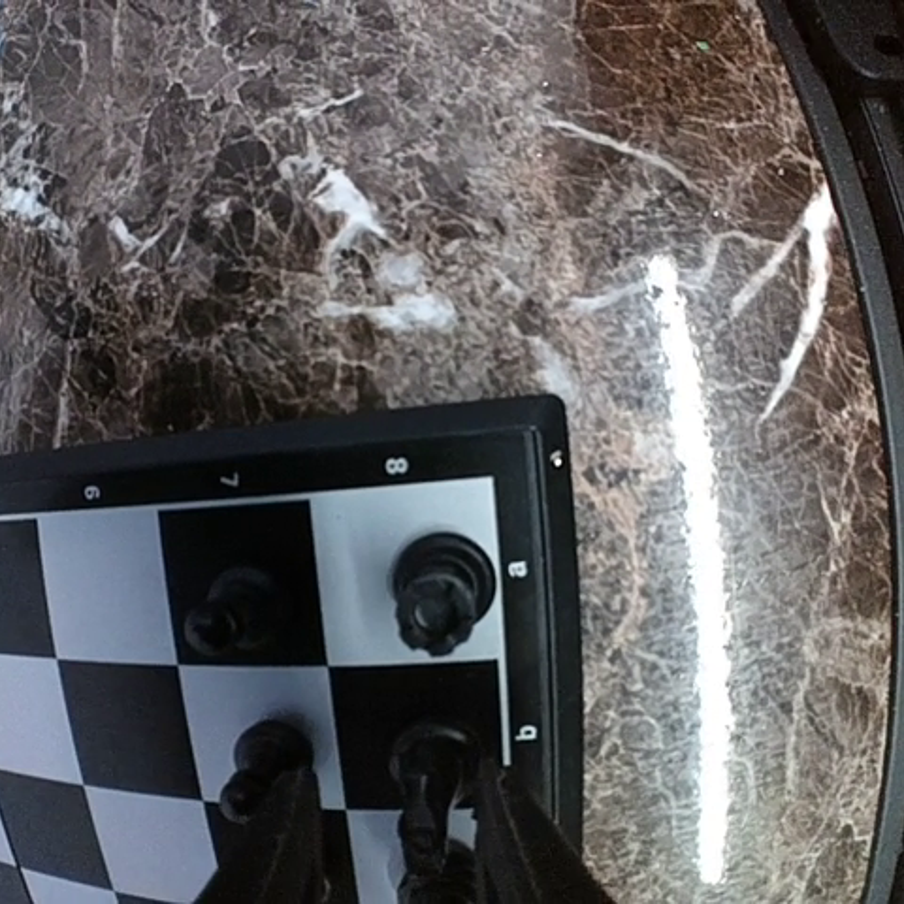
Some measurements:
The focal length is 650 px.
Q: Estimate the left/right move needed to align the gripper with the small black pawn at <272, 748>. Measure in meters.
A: Left 0.023 meters
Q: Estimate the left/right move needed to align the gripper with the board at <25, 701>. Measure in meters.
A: Left 0.086 meters
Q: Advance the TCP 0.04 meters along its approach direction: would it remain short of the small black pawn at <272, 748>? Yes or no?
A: No
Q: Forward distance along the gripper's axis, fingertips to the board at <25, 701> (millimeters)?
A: 31 millimeters
